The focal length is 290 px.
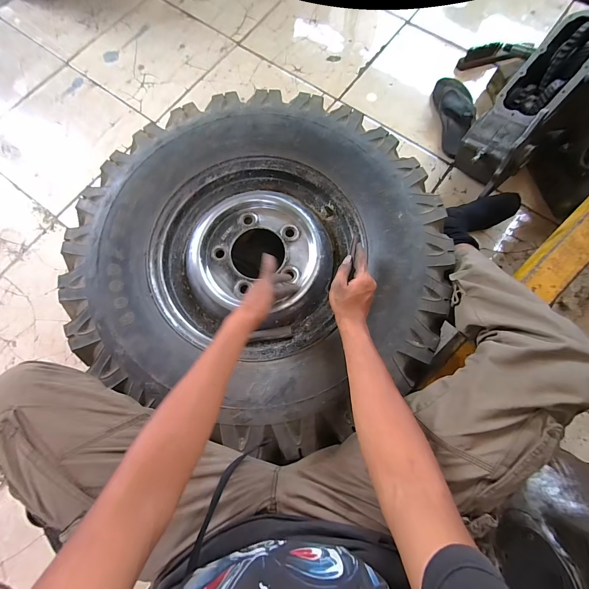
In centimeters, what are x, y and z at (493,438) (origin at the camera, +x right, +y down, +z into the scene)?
(24.7, 17.8, 36.4)

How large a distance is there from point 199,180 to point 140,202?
13.0cm

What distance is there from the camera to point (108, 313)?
53.4 centimetres

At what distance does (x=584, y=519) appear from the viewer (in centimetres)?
46.8

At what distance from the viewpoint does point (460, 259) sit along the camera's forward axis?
1.893 ft

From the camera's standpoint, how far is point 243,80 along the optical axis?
2.908 feet

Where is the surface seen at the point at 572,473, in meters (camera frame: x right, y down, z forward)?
(0.516, 0.333, 0.545)

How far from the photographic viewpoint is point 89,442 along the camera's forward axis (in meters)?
0.39

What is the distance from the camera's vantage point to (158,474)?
293 mm

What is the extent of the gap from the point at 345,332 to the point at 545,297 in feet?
1.39

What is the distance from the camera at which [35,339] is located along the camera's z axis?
732mm

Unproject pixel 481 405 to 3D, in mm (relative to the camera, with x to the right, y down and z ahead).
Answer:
(240, 143, 377)

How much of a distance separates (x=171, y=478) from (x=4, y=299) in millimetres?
790

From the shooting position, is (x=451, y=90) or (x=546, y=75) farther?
(x=451, y=90)

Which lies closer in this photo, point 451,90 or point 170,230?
point 170,230

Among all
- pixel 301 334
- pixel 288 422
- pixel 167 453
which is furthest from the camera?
pixel 301 334

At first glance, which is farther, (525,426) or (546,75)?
(546,75)

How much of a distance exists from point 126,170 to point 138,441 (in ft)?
1.74

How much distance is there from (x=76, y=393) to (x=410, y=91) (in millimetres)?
1083

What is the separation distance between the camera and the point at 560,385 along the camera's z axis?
14.15 inches

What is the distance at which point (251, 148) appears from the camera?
2.081 ft

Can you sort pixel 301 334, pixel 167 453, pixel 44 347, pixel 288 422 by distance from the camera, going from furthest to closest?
pixel 44 347 → pixel 301 334 → pixel 288 422 → pixel 167 453

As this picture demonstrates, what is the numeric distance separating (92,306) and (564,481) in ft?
3.01
